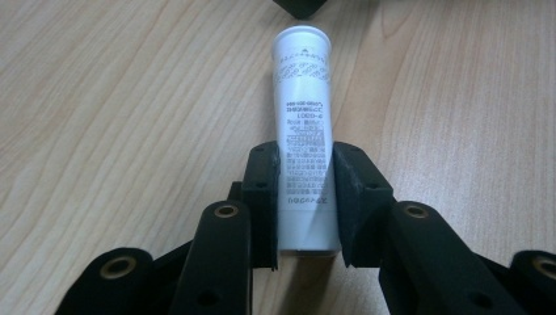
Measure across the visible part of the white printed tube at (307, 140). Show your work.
Actual size ≈ 1.9 cm
Opposite edges: (278, 141), (332, 140)
Apparent size = √((332 − 278)² + (141 − 140)²) = 54 px
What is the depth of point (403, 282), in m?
0.07
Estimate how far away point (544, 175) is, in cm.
11.3
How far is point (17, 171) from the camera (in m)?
0.12
